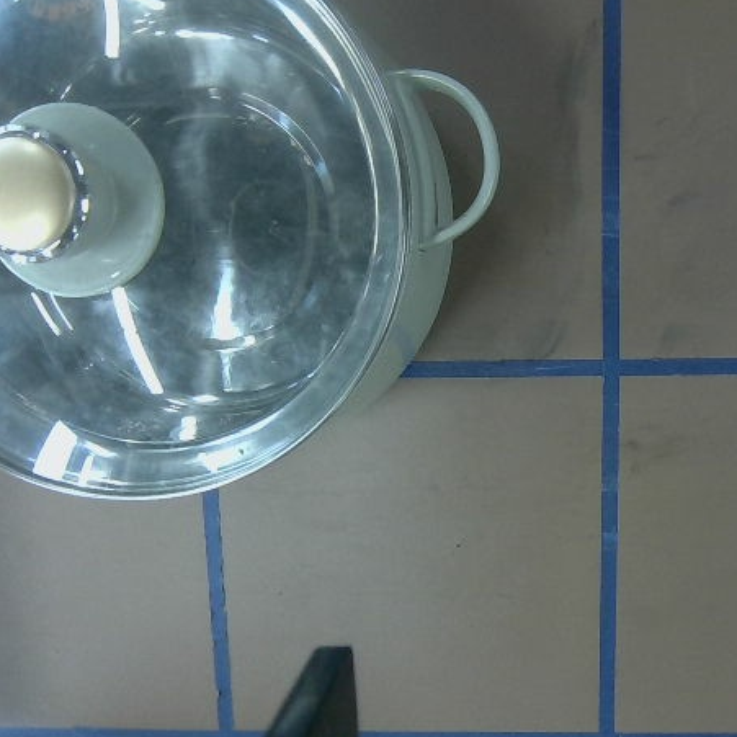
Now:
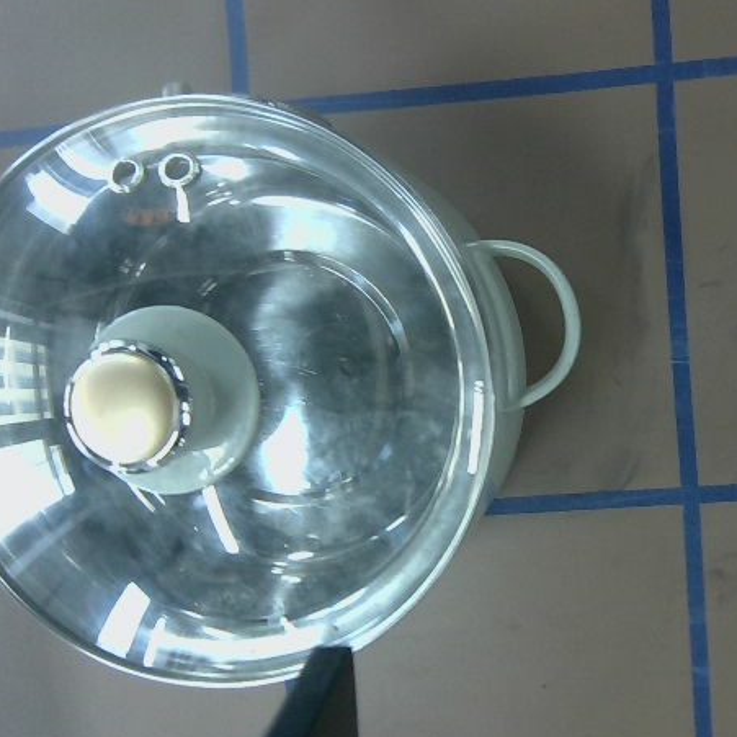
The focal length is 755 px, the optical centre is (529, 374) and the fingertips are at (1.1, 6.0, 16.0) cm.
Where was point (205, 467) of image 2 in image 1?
[106, 271]
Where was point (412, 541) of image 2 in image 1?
[320, 370]
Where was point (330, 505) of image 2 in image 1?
[252, 351]
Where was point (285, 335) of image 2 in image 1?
[208, 175]
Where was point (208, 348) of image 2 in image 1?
[114, 150]
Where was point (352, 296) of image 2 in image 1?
[277, 138]
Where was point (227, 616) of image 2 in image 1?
[134, 440]
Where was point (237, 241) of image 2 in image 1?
[163, 74]
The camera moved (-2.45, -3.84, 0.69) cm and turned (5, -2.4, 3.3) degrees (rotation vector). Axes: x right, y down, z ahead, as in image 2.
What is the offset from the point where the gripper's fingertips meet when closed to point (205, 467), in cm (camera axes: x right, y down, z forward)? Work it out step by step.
Same point in image 1: (106, 271)
Lens distortion: small
Corrected for the turn = (106, 271) rotated by (-5, 2.4, -3.3) degrees = (146, 362)
Parallax in y = 362 - 467 = -105 px
Pixels from centre = 362 - 374 = -12 px
Depth = (focal length * move down - pixels from centre * move ahead) / parallax = (755 * (-3.84) - (-12) * 0.69) / (-105) = (-2899.2 - (-8.28)) / (-105) = -2890.92 / (-105) = 27.5 cm
Right of the camera = (x - centre x) * depth / focal length = (205 - 529) * 27.5 / 755 = -11.8 cm
Down from the camera = (y - centre y) * depth / focal length = (467 - 374) * 27.5 / 755 = 3.4 cm
Offset = (right, down, depth) - fingertips = (-11.8, 3.4, 27.5) - (1.1, 6.0, 16.0) = (-12.9, -2.6, 11.5) cm
Is that point where the fingertips would close? no
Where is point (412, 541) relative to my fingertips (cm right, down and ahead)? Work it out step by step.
Same point in image 1: (320, 370)
Lens distortion: small
Corrected for the turn = (320, 370) rotated by (-5, 2.4, -3.3) degrees = (355, 447)
Parallax in y = 447 - 541 = -94 px
Pixels from centre = 447 - 374 = 73 px
Depth = (focal length * move down - pixels from centre * move ahead) / parallax = (755 * (-3.84) - 73 * 0.69) / (-94) = (-2899.2 - 50.37) / (-94) = -2949.57 / (-94) = 31.4 cm
Right of the camera = (x - centre x) * depth / focal length = (412 - 529) * 31.4 / 755 = -4.9 cm
Down from the camera = (y - centre y) * depth / focal length = (541 - 374) * 31.4 / 755 = 6.9 cm
Offset = (right, down, depth) - fingertips = (-4.9, 6.9, 31.4) - (1.1, 6.0, 16.0) = (-6.0, 0.9, 15.4) cm
Is that point where the fingertips would close? no
